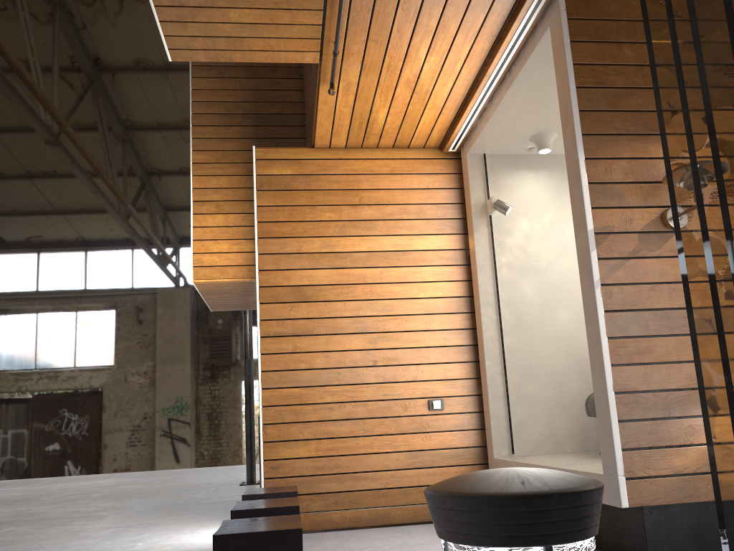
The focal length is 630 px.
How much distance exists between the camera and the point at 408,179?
5350 millimetres

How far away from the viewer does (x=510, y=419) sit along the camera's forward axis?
191 inches

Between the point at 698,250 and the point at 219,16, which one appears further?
the point at 219,16

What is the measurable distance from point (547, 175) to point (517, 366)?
1.63 metres

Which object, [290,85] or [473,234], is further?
[290,85]

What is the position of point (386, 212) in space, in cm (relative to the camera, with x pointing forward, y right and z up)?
(527, 16, 79)

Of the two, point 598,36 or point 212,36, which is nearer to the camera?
point 598,36

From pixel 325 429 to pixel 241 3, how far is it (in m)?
2.98

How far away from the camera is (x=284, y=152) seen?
5.26m

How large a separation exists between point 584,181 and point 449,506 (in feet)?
8.93

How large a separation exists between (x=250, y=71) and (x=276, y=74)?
0.88ft

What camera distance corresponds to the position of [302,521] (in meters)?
4.73

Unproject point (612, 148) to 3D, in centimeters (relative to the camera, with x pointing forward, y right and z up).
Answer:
(331, 128, 83)

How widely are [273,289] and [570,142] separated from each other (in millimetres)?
2583

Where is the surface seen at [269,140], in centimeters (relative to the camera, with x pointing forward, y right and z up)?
(651, -100, 171)

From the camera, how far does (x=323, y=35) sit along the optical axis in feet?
12.5

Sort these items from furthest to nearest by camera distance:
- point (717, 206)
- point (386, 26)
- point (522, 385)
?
point (522, 385), point (386, 26), point (717, 206)

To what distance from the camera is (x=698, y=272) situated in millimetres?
788

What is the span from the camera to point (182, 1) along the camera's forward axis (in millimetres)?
3418

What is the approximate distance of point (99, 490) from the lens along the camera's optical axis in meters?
9.90

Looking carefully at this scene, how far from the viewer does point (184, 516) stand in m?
6.11

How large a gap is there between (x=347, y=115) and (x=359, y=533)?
3.09m

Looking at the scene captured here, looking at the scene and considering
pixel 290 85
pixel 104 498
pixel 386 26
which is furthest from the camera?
pixel 104 498
